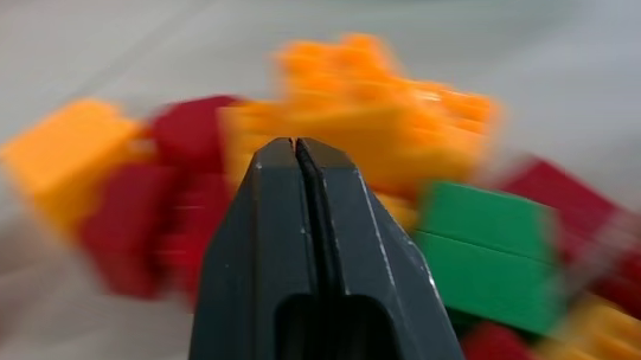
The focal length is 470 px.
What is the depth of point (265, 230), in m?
0.06
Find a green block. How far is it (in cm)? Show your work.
Pixel: (481, 255)
Edges: (415, 233), (560, 276)
Size in the image = sqrt((560 - 415)^2 + (276 - 233)^2) = 151 px
True size: about 3.7 cm
Distance from the camera = focal length * true size / size in the image = 470 * 3.7 / 151 = 11.5 cm
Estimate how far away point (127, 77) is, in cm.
23.2
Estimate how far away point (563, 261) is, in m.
0.12
